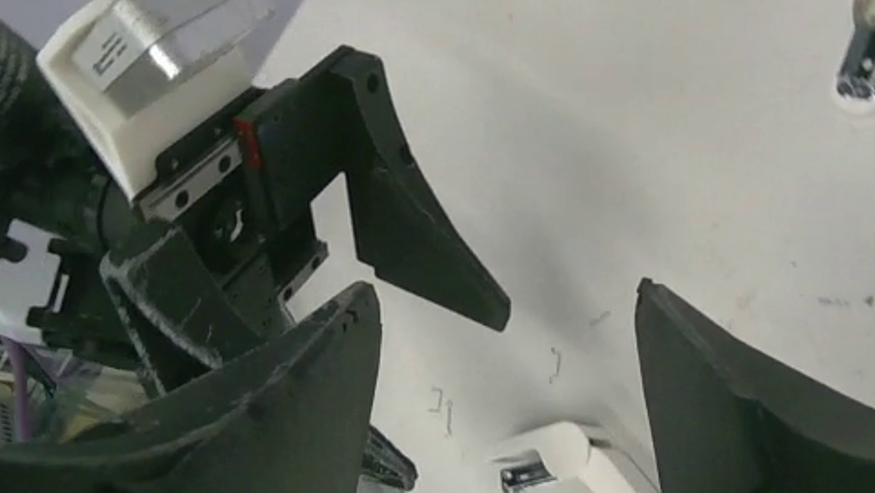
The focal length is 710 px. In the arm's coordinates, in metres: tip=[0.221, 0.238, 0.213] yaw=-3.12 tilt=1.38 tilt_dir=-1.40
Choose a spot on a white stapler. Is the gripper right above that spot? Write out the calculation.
White stapler: at (595, 473)
Spot straight below the gripper: (801, 422)
Error right in the image ≈ -0.090 m
Error up in the image ≈ -0.016 m
Image right, in the arm's axes = (cos(yaw), sin(yaw)) = (cos(-3.12), sin(-3.12)) = (-1.000, -0.022)
Image up, in the arm's axes = (-sin(yaw), cos(yaw)) = (0.022, -1.000)
Move = error right × image right + error up × image up = -0.090 × (-1.000, -0.022) + (-0.016) × (0.022, -1.000) = (0.090, 0.018) m
New position = tip + move = (0.221, 0.238) + (0.090, 0.018) = (0.311, 0.256) m
Distance to move = √(0.090² + 0.018²) = 0.092 m
Lined up (within 0.02 m)? 0.092 ≥ 0.02, so no
